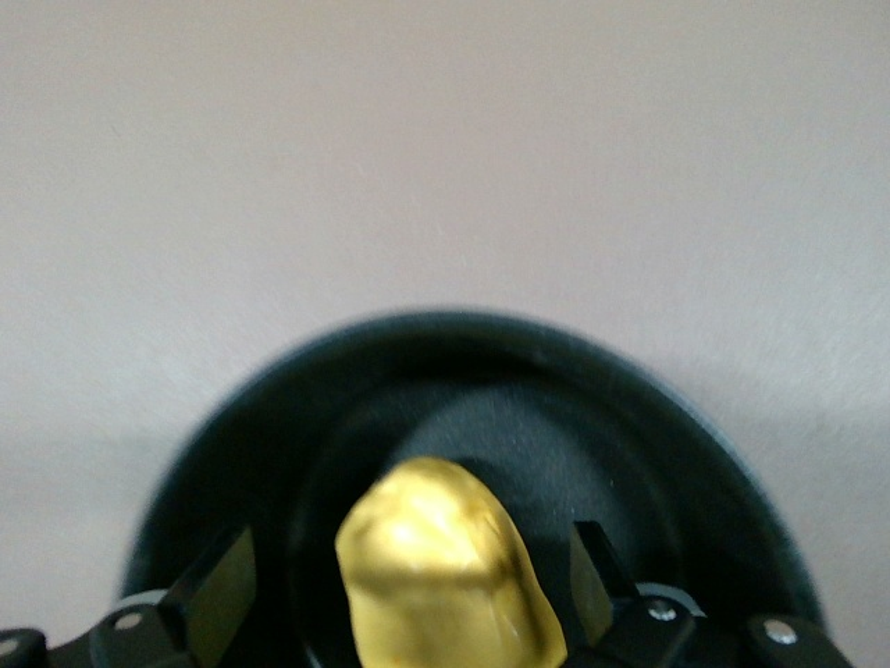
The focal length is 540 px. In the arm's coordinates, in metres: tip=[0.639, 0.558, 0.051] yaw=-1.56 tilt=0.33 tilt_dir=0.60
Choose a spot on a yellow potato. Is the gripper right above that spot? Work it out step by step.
Yellow potato: at (447, 565)
Where the gripper would land: (412, 532)
Offset right in the picture ≈ 0.012 m
Offset up in the picture ≈ -0.008 m
Picture right, in the arm's axes = (cos(yaw), sin(yaw)) = (cos(-1.56), sin(-1.56)) = (0.011, -1.000)
Picture up, in the arm's axes = (-sin(yaw), cos(yaw)) = (1.000, 0.011)
Move = offset right * picture right + offset up * picture up = 0.012 * (0.011, -1.000) + (-0.008) * (1.000, 0.011) = (-0.008, -0.012) m
Goal = tip + move = (0.639, 0.558) + (-0.008, -0.012) = (0.631, 0.546) m
Distance to move = sqrt((-0.008)^2 + (-0.012)^2) = 0.014 m
Lined up (within 0.02 m)? 0.014 < 0.02, so yes
